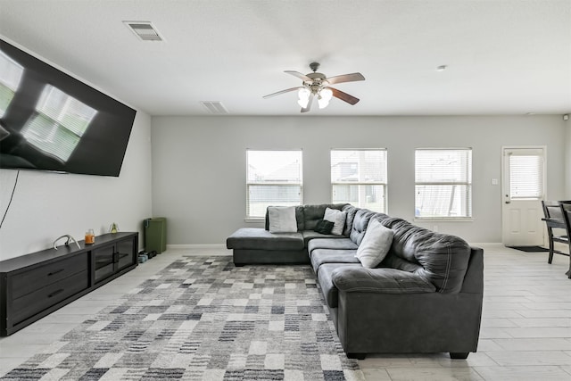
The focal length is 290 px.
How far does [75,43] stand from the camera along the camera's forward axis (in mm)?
2889

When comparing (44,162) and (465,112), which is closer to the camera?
(44,162)

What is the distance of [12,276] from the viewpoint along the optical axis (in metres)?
2.41

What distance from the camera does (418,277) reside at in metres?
2.07

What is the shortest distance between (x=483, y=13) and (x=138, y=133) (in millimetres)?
5252

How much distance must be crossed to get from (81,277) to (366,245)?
3.14m

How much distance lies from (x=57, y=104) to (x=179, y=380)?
3008 mm

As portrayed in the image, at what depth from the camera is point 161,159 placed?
583 centimetres

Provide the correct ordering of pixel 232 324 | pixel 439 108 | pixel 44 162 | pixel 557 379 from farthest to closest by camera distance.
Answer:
pixel 439 108
pixel 44 162
pixel 232 324
pixel 557 379

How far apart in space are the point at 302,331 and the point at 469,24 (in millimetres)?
3042

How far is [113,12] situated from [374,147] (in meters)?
4.81

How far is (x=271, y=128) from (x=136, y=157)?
2.59 meters

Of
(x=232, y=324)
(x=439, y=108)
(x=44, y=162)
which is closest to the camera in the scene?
(x=232, y=324)

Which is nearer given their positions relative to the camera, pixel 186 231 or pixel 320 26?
pixel 320 26

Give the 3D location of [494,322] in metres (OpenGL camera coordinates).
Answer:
(1.89, -1.19, -2.62)

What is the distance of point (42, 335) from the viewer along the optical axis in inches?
94.6

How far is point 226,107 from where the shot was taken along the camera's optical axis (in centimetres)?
520

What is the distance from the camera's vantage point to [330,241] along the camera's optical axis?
420 cm

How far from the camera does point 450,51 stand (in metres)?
3.09

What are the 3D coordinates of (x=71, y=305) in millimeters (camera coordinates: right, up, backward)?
(-2206, -1188, -2998)

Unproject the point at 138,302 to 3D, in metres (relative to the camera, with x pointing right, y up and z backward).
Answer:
(-1.56, -1.19, -3.09)

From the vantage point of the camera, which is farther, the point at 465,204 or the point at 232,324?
the point at 465,204

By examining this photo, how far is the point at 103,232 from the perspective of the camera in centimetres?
434
